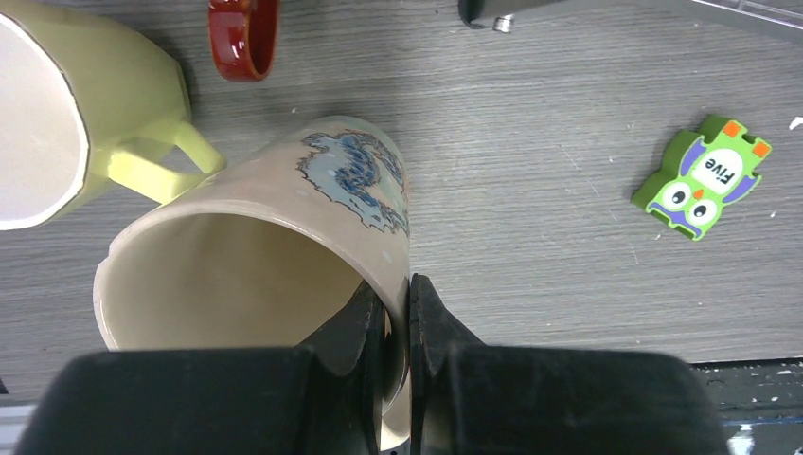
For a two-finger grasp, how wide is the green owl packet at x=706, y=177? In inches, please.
about 2.2 inches
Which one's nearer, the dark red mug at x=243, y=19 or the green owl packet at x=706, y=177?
the dark red mug
